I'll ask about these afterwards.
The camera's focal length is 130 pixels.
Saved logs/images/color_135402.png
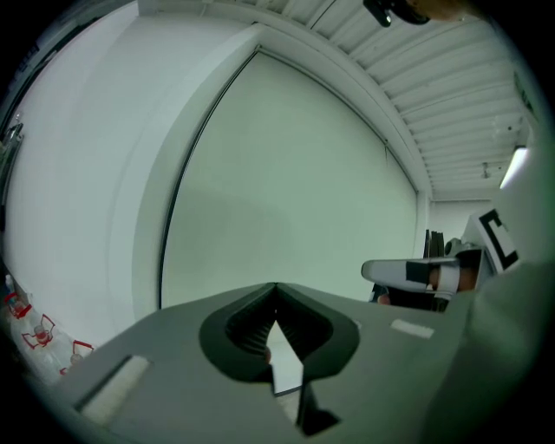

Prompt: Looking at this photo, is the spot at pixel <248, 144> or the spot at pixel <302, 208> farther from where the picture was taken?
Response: spot at pixel <302, 208>

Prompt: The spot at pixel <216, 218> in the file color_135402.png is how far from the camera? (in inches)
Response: 20.2

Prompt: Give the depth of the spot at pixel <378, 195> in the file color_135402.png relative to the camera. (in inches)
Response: 40.0

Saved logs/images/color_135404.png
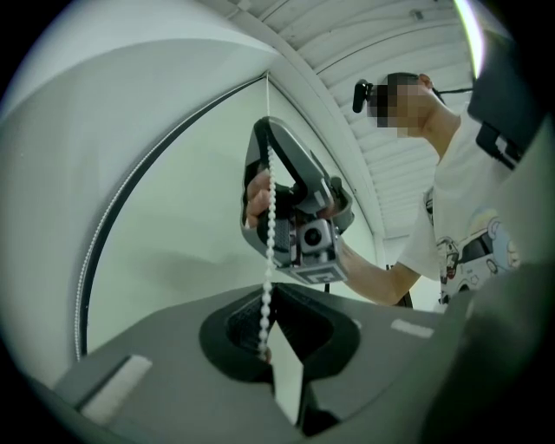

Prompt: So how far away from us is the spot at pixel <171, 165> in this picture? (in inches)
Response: 8.1

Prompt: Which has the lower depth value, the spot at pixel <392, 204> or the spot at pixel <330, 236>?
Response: spot at pixel <330, 236>

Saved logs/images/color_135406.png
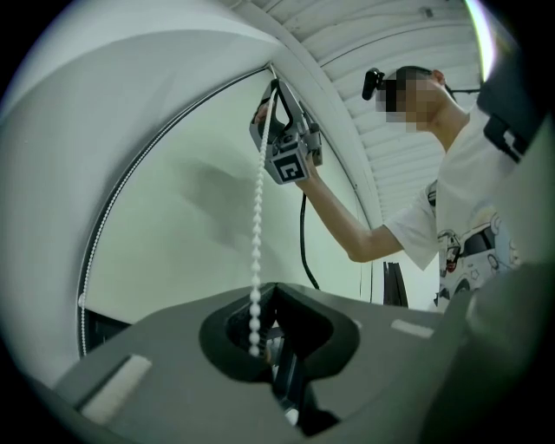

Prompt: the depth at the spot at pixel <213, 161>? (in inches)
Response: 10.2

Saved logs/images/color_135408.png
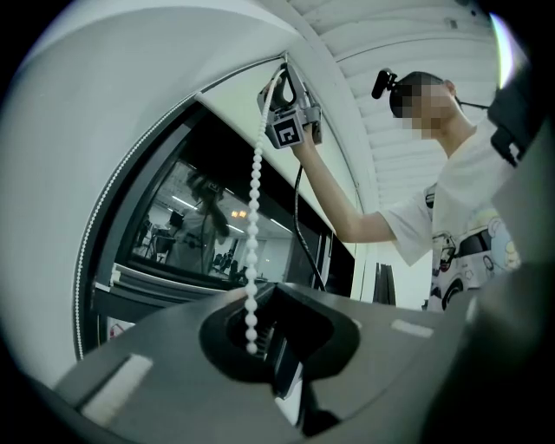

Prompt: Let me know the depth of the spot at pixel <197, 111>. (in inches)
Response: 10.3

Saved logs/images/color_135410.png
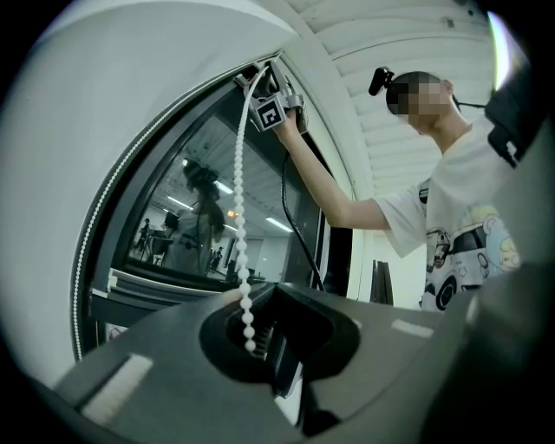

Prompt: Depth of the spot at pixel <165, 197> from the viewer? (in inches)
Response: 10.3

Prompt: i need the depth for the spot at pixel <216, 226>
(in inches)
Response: 14.4

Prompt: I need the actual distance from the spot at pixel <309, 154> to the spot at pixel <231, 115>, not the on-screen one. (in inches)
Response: 14.9

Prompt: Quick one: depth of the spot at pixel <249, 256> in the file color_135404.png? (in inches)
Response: 11.5

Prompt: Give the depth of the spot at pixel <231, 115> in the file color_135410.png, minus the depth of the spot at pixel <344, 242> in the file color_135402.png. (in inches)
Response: -16.0

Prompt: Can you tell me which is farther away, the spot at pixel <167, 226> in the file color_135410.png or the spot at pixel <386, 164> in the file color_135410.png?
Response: spot at pixel <386, 164> in the file color_135410.png

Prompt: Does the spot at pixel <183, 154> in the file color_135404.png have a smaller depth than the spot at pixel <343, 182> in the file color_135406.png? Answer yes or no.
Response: yes

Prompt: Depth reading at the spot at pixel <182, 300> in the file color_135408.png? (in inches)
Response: 9.4

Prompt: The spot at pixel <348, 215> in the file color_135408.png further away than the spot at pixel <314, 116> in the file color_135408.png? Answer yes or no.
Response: yes

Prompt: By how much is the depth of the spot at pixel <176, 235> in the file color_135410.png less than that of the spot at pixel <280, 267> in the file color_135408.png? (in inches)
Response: 10.0

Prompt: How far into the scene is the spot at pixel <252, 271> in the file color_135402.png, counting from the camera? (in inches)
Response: 22.5

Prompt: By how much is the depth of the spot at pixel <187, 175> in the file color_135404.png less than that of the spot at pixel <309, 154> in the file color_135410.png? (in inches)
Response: 2.1

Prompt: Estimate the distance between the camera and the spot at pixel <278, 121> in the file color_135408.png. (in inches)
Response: 8.1

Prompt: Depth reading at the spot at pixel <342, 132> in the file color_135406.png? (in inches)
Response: 38.1

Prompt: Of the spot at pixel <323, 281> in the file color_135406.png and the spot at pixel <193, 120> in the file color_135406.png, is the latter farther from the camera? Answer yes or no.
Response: no

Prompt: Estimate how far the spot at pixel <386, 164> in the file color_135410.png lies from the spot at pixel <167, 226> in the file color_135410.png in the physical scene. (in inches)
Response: 89.5

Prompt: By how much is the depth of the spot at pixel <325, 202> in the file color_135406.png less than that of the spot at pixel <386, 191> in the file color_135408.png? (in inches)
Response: 58.4

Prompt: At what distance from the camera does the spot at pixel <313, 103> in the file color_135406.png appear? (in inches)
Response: 31.7

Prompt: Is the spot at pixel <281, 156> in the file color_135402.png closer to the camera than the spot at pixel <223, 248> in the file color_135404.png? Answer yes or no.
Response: no

